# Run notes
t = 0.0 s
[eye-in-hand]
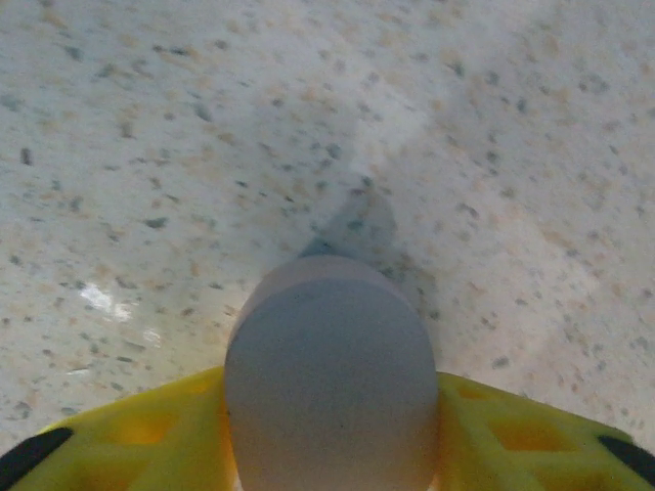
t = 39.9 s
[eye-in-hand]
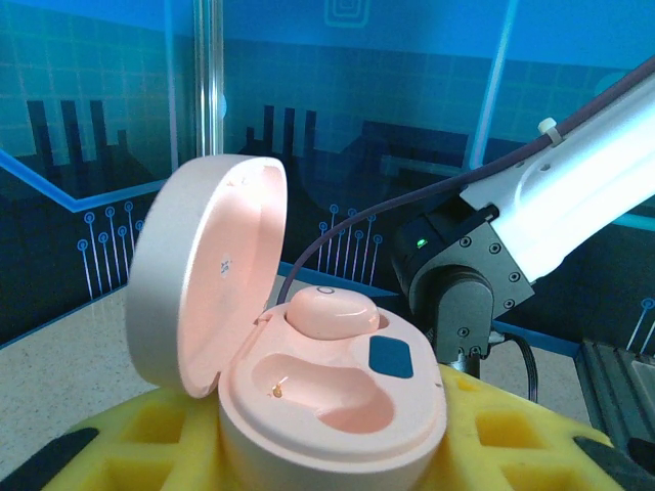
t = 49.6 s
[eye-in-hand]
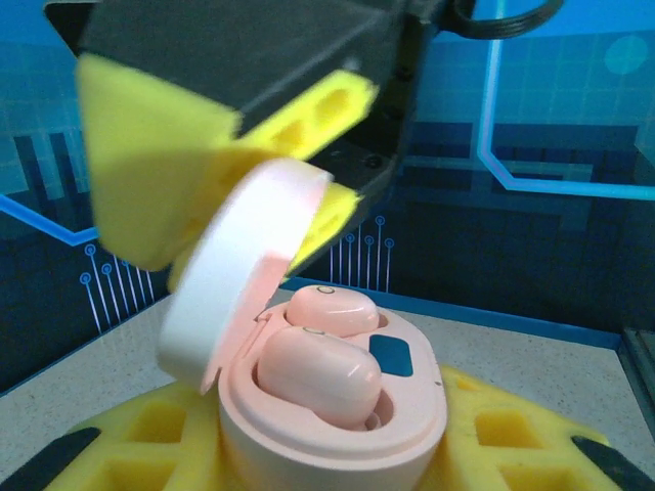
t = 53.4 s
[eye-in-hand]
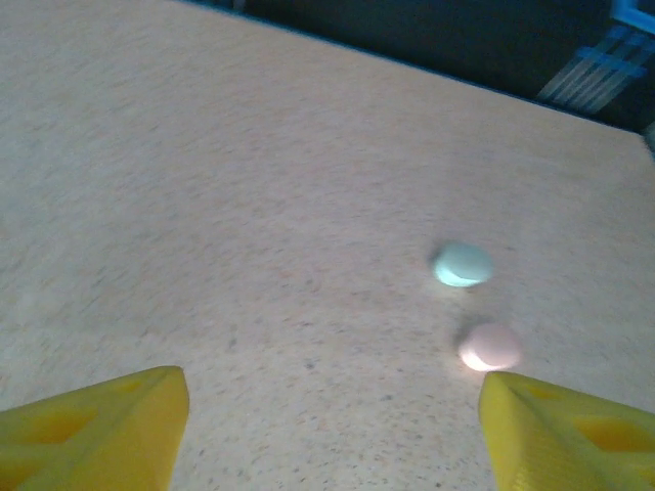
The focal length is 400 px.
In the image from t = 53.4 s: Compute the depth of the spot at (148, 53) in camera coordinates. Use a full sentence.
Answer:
The estimated depth of the spot at (148, 53) from the camera is 16.4 inches.
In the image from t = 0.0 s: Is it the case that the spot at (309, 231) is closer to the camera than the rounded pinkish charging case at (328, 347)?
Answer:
No.
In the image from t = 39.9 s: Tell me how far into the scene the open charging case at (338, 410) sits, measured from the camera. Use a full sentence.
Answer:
The z-distance from the camera to the open charging case at (338, 410) is 2.5 inches.
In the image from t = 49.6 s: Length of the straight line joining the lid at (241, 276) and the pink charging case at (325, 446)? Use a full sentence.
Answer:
The straight-line distance between the lid at (241, 276) and the pink charging case at (325, 446) is 1.0 inches.
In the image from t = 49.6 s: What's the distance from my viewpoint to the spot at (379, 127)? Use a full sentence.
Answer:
By my estimate, the spot at (379, 127) is 5.0 inches from the camera.
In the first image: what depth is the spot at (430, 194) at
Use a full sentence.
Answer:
The photo places the spot at (430, 194) at a depth of 3.6 inches.
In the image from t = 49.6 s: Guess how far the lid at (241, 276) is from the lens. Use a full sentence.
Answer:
The lid at (241, 276) has a depth from the camera of 2.2 inches.
